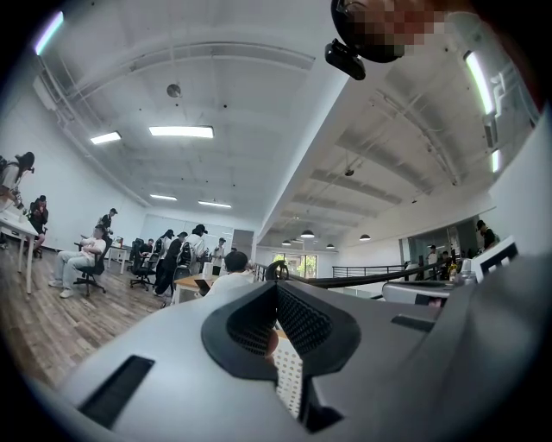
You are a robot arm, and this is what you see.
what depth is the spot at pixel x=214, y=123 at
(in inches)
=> roughly 91.3 in
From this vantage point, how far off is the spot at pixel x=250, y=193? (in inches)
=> roughly 206.2 in
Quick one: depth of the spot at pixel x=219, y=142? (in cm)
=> roughly 285.0 cm
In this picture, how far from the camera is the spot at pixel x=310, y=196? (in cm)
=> roughly 520.2 cm
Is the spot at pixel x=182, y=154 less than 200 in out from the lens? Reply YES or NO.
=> YES
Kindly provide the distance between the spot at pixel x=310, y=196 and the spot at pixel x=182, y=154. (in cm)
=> roughly 474.9 cm
